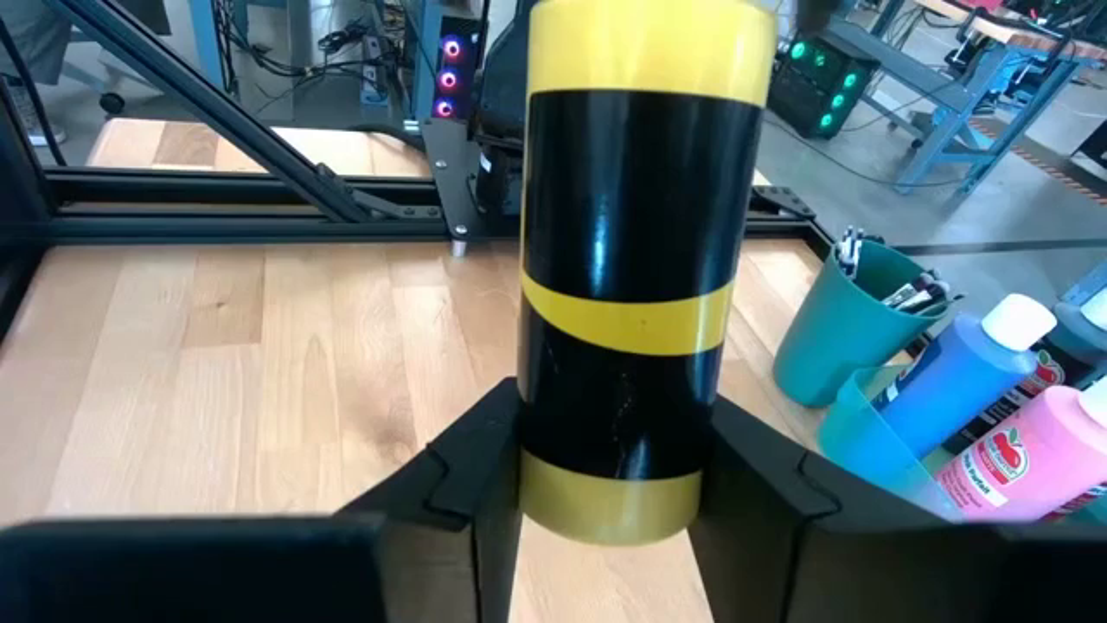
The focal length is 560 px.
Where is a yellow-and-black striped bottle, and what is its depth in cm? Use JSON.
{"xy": [647, 75], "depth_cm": 6.7}
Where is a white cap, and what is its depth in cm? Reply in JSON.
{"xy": [1021, 321], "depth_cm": 32.1}
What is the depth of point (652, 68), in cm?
6.7
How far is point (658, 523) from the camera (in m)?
0.08
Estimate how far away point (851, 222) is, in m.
2.62
